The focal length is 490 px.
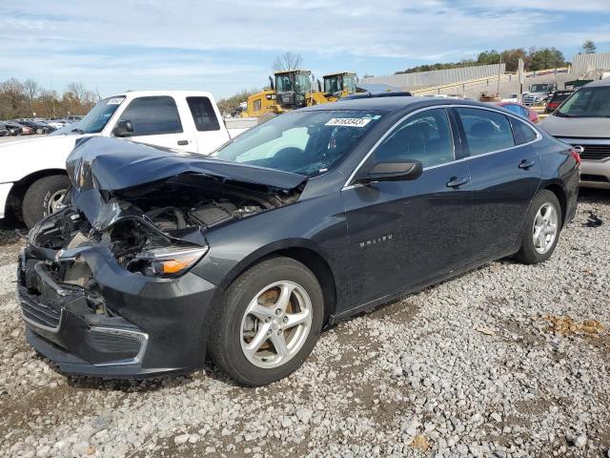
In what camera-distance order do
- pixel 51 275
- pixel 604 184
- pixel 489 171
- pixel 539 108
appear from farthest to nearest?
pixel 539 108
pixel 604 184
pixel 489 171
pixel 51 275

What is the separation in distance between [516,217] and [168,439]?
3.47 m

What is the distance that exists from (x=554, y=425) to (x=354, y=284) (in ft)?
4.50

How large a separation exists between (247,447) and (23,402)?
1.45 m

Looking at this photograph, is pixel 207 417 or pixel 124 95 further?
pixel 124 95

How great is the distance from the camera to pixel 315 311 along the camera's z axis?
3100 mm

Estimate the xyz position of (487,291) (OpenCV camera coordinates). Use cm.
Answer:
(162, 55, 435)

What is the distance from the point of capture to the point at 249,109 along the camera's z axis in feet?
84.4

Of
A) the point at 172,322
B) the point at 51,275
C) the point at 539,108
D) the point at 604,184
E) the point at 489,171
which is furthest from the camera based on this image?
the point at 539,108

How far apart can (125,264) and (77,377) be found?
98cm

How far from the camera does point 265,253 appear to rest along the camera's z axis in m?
2.79

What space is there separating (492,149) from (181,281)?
3.03m

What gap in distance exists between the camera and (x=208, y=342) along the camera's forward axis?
2.76 metres

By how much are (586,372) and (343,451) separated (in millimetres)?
1686

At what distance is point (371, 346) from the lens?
345cm

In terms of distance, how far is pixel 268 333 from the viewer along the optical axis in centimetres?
292

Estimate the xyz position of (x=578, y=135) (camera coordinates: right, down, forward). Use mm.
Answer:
(4219, -1451, 7574)

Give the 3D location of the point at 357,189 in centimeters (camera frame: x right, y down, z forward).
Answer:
(35, -26, 326)

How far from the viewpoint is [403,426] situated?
2.62 meters

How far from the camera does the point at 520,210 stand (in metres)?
4.49

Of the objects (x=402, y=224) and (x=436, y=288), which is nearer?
(x=402, y=224)

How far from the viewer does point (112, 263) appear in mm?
2754

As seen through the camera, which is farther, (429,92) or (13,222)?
(429,92)
